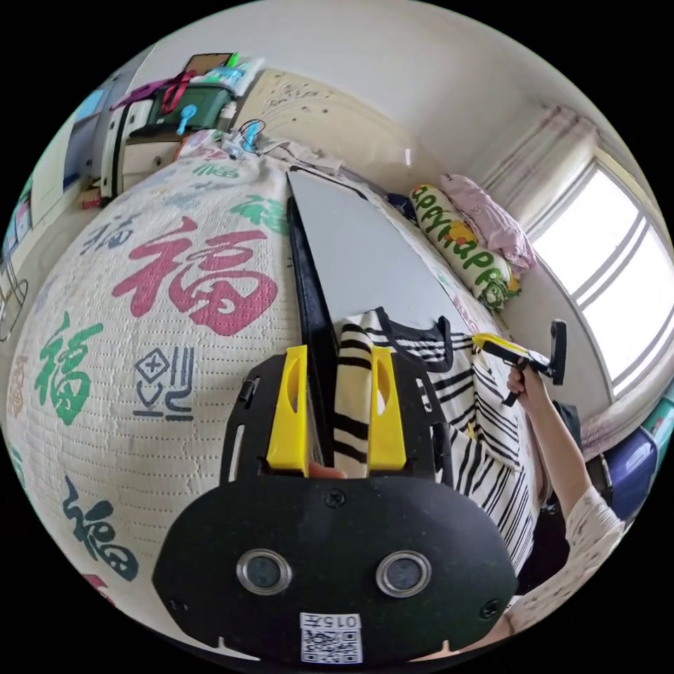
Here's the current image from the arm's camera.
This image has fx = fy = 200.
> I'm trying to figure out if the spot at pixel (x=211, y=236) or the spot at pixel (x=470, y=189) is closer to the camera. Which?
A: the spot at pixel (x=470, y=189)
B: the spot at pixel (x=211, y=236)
B: the spot at pixel (x=211, y=236)
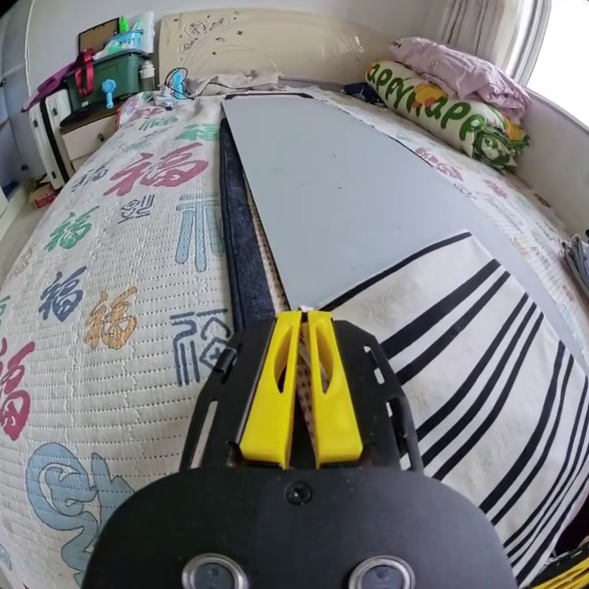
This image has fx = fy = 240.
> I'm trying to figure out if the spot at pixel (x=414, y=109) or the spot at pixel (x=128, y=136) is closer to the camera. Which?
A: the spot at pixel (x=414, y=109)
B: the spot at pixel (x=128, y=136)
B: the spot at pixel (x=128, y=136)
